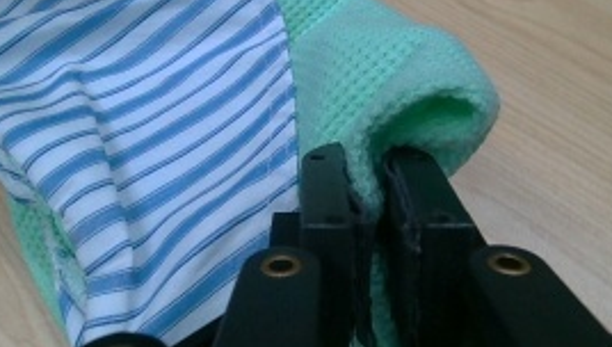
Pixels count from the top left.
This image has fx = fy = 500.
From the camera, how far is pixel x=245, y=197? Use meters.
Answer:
Looks like 0.121 meters.
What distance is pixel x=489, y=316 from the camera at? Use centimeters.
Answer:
Pixel x=489, y=316 sits about 6.2 centimeters away.
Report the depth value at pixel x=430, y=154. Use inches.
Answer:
Depth: 3.7 inches.
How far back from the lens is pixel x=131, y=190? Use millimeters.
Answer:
Close to 124 millimeters.
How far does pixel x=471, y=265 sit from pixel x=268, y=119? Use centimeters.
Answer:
About 7.3 centimeters.
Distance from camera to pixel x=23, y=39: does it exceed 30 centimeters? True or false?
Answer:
False
